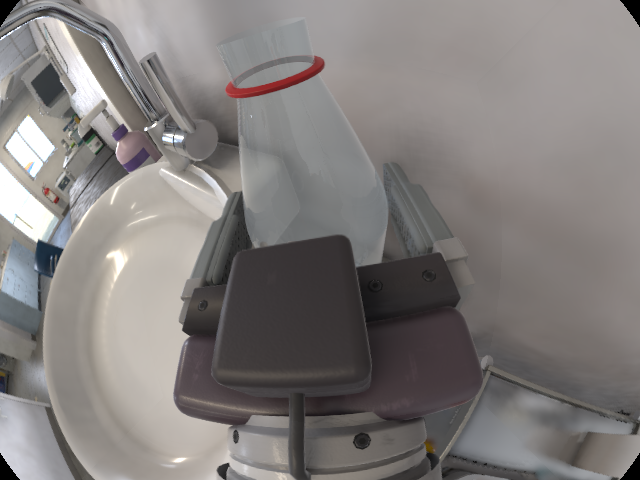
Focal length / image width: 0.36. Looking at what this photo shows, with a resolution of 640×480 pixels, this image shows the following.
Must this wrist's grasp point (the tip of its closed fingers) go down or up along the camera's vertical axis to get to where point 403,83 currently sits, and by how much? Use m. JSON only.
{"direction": "up", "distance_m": 0.056}

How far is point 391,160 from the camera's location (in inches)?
6.31

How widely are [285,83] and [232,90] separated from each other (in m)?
0.02

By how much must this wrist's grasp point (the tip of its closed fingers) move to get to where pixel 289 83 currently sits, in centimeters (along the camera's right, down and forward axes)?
(-0.5, -1.0, -10.2)

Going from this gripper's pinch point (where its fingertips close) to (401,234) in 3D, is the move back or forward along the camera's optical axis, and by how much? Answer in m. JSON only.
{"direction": "back", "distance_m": 0.030}

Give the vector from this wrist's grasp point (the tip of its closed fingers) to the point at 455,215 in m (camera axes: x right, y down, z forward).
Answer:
(0.113, 0.013, 0.009)

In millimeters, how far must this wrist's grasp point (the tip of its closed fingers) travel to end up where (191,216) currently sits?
258

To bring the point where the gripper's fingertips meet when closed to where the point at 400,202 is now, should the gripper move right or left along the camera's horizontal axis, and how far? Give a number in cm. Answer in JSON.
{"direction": "right", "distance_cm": 4.4}

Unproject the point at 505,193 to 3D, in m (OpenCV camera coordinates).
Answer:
(0.123, -0.031, 0.117)

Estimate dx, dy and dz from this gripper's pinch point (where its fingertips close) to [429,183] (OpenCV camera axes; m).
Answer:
(0.085, -0.010, 0.001)

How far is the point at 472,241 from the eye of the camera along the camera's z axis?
173 millimetres

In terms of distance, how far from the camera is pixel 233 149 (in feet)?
0.81

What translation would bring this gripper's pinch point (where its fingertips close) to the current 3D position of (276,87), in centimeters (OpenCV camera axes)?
(-0.8, -0.9, -10.2)

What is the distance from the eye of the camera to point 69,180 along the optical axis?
2276 millimetres

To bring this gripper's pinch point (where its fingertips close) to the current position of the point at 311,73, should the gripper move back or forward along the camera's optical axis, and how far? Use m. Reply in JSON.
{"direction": "back", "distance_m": 0.101}

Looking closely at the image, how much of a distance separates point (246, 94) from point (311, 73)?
0.063 ft

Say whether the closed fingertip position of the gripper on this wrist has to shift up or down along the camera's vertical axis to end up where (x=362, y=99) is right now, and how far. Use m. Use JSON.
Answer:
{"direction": "up", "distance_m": 0.058}

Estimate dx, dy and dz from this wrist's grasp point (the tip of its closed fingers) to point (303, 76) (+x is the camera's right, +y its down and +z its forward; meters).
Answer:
(-0.001, -0.013, -0.102)

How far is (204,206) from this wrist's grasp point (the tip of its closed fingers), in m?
0.17
